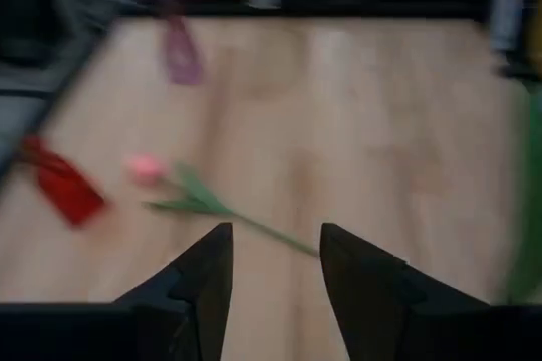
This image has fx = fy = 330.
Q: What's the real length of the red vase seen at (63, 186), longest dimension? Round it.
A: The estimate for the length of the red vase seen at (63, 186) is 11 centimeters.
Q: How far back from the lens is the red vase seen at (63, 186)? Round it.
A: Relative to the camera, the red vase seen at (63, 186) sits at a depth of 36 centimeters.
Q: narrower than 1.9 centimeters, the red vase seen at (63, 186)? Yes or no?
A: no
